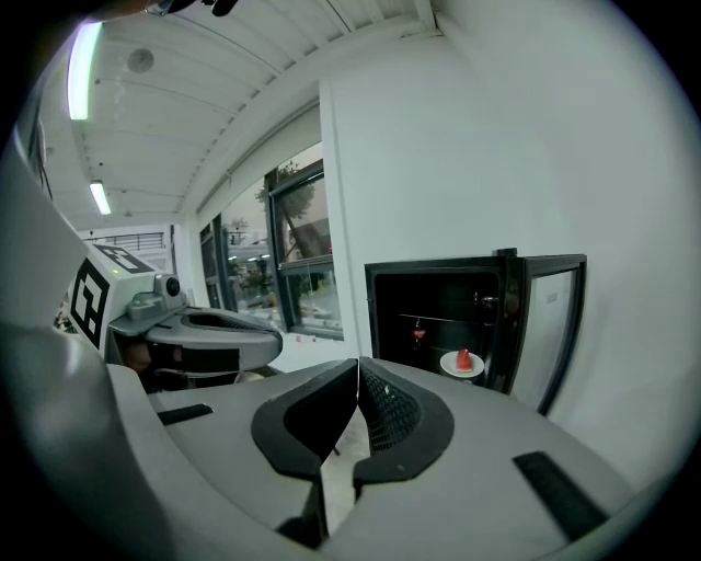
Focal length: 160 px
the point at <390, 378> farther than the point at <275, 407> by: 3 cm.
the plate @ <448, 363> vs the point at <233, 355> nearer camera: The point at <233, 355>.
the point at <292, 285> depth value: 162 cm.
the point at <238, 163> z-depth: 162 cm.
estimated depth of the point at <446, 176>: 63 cm.
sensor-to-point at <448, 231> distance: 67 cm.
